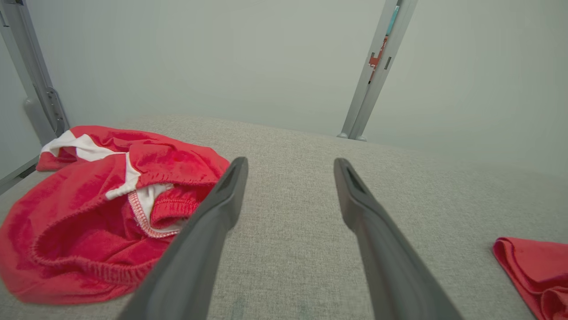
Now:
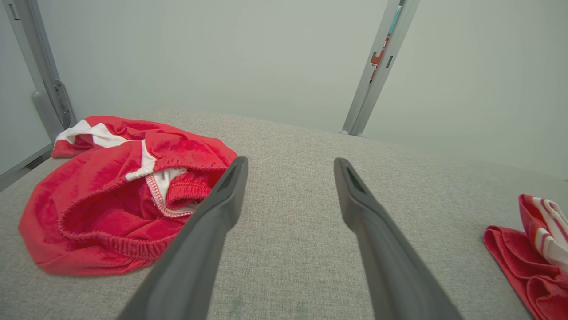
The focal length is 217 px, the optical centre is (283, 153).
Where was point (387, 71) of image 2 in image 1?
[385, 72]
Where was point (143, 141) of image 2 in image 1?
[127, 154]
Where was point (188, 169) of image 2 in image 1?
[174, 184]
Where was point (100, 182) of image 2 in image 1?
[80, 200]
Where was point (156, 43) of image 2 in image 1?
[150, 48]
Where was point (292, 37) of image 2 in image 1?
[288, 39]
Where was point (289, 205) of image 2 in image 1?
[285, 218]
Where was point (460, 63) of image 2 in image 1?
[460, 63]
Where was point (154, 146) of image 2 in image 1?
[139, 159]
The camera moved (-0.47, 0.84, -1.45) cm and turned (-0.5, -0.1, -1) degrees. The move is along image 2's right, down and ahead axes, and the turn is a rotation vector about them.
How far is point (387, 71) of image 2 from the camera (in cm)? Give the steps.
Match in image 1: (385, 72)
Lens distortion: small
Corrected for the turn = (385, 72) rotated by (0.5, 0.1, 1) degrees = (387, 72)
Disparity in y = 72 − 71 = 1 px, too small to triangulate
Depth by eye ≈ 63.9 cm
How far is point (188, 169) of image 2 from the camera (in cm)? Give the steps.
Match in image 1: (174, 184)
Lens distortion: small
Corrected for the turn = (174, 184) rotated by (0.5, 0.1, 1) degrees = (174, 180)
Disparity in x = 174 − 188 = -14 px
Pixels from centre = 174 − 283 = -109 px
Depth = (focal length × move right − pixels from centre × move ahead) ÷ disparity = (217 × (-0.47) − (-109) × (-1.45)) ÷ (-14) = (-101.99 − 158.05) ÷ (-14) = -260.04 ÷ (-14) = 18.6 cm
